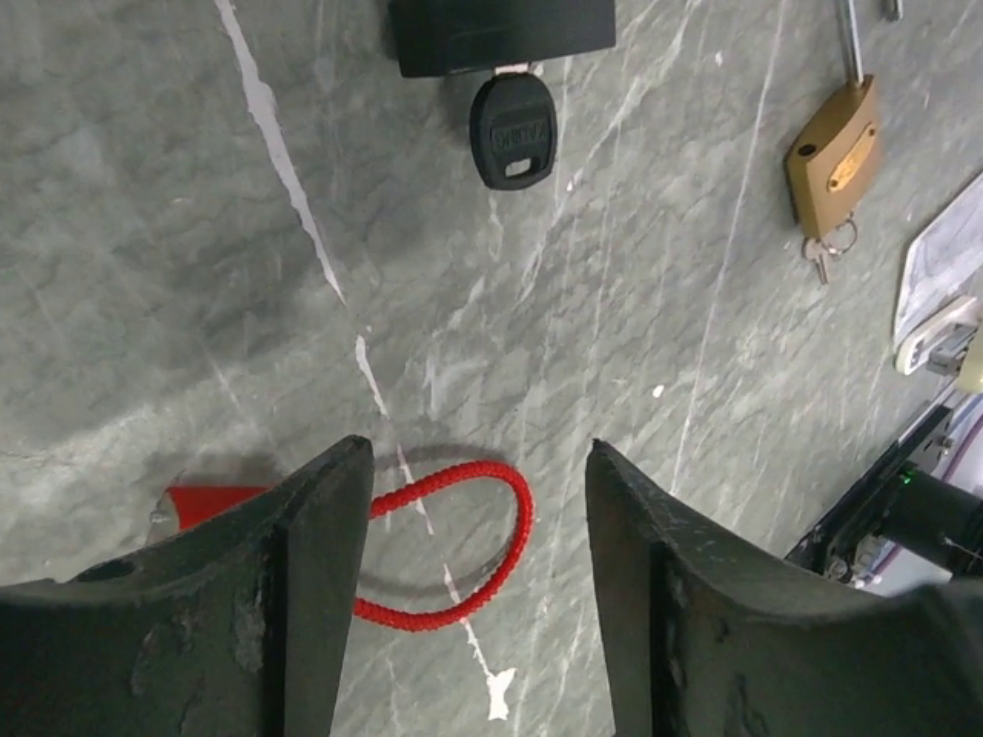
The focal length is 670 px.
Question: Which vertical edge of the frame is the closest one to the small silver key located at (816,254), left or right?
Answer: right

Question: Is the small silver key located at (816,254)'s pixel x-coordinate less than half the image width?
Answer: no

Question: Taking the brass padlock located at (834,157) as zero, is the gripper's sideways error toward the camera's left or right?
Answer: left

